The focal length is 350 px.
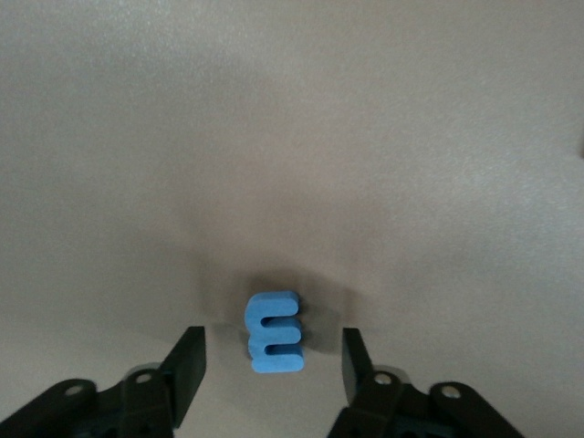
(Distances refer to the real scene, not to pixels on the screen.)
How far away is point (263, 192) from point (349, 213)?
37mm

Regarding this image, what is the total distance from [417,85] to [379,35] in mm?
23

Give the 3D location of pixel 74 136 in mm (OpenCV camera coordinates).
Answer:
(-90, -35, 143)

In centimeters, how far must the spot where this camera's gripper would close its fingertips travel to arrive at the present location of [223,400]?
3.4

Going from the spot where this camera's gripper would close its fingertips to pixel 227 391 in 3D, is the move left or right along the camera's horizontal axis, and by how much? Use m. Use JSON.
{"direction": "left", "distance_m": 0.022}

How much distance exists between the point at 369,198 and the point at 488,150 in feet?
0.163

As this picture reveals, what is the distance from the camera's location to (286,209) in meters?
0.146

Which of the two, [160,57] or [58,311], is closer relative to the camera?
[160,57]

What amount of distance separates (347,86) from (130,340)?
14.7 cm

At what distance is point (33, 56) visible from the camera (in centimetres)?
13.6

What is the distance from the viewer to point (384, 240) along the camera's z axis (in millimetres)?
148

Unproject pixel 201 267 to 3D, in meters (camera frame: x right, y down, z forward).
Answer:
(-0.041, 0.020, 0.154)

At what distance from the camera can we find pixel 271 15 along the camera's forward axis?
12.9 centimetres

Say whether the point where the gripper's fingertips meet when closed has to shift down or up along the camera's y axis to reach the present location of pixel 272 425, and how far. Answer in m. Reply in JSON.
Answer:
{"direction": "down", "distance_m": 0.037}

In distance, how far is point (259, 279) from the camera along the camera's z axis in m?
0.155

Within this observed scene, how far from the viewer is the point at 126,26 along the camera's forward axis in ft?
0.434

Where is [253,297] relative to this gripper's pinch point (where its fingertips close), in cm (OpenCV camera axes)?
(-0.8, -3.0, -0.9)

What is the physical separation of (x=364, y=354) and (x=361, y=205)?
0.058 meters

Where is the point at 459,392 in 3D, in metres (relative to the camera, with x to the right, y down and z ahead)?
(0.048, 0.050, 0.103)

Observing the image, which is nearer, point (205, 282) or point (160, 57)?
point (160, 57)

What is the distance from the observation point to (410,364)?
161mm

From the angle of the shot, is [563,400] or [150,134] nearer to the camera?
[150,134]

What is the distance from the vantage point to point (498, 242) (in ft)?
0.479

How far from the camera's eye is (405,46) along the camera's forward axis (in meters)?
0.130

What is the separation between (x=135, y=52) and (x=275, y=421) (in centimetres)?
17.4
